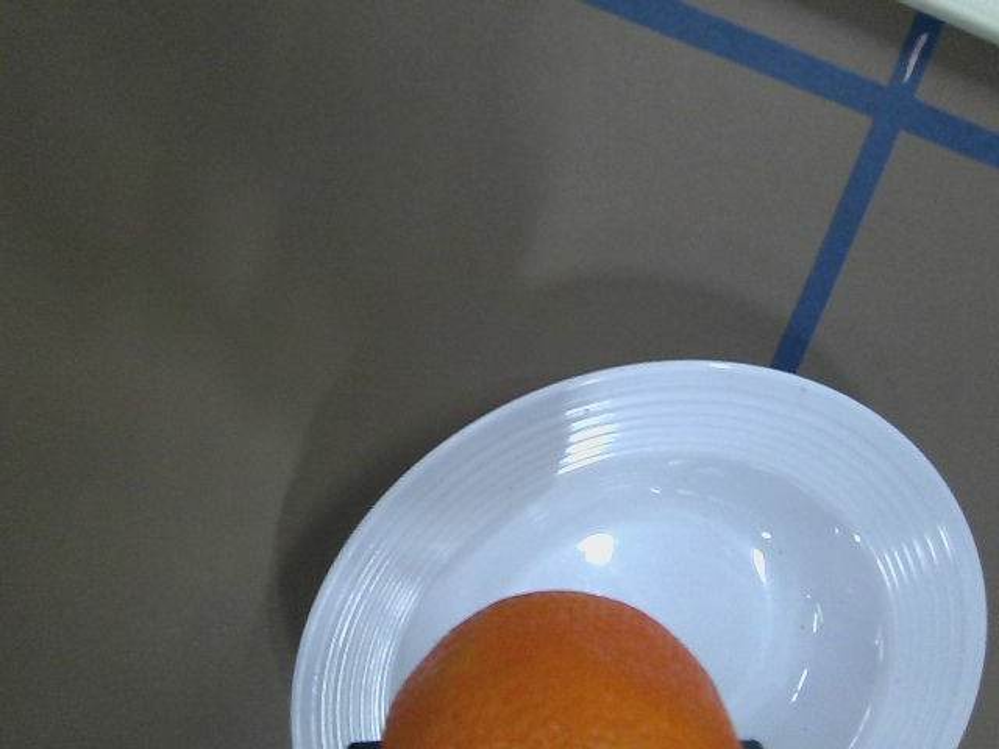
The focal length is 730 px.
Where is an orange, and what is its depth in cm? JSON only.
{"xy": [553, 670], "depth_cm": 12.8}
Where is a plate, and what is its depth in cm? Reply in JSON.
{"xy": [737, 500], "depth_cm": 22.6}
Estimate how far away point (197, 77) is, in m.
0.195
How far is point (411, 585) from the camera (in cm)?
21.1
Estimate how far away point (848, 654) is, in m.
0.244
